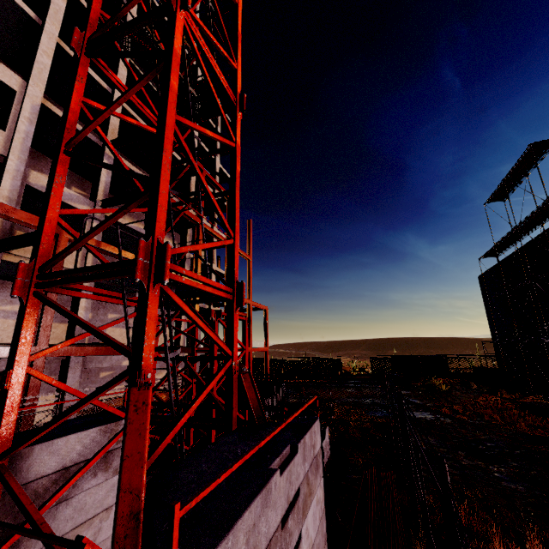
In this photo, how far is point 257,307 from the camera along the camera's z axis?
2630 cm

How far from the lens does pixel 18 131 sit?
12.0 meters

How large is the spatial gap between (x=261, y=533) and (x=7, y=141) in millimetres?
16539

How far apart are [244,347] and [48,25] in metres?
18.6

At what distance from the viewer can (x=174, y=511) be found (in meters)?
1.64

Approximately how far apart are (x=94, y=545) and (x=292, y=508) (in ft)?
8.07

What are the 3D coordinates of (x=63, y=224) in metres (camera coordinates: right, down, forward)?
(-3.75, -0.89, 4.89)

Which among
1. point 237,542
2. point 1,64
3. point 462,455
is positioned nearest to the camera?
point 237,542

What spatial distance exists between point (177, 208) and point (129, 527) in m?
15.6

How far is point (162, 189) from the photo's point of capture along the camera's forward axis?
12.9 feet

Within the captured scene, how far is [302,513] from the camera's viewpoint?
384cm

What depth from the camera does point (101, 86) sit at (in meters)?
16.8

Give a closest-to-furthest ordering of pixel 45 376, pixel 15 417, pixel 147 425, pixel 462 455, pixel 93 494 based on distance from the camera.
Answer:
pixel 147 425 < pixel 15 417 < pixel 45 376 < pixel 93 494 < pixel 462 455

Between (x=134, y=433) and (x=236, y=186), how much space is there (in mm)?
5166

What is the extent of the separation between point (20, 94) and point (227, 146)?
41.4ft

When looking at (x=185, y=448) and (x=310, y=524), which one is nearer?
(x=310, y=524)

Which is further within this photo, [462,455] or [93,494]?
[462,455]

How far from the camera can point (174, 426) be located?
3.71 meters

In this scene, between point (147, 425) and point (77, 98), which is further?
point (77, 98)

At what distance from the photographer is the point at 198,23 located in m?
5.66

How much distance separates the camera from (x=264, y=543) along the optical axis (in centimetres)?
264

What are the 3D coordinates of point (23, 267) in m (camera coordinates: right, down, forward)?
(-3.87, -0.11, 4.23)

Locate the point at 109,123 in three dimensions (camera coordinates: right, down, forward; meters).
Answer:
(-9.97, -9.09, 16.58)
